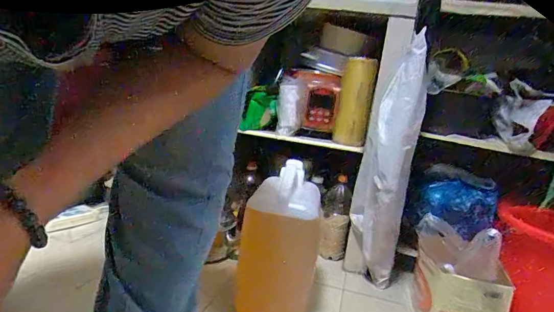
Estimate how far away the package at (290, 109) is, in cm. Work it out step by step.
Opposite edges: (293, 77), (287, 135)
True size ≈ 18.8 cm
Size in pixels = √((293 - 287)² + (135 - 77)²) = 58 px
Focal length ≈ 380 px
Distance from the camera = focal length · true size / size in pixels = 380 · 18.8 / 58 = 123.2 cm
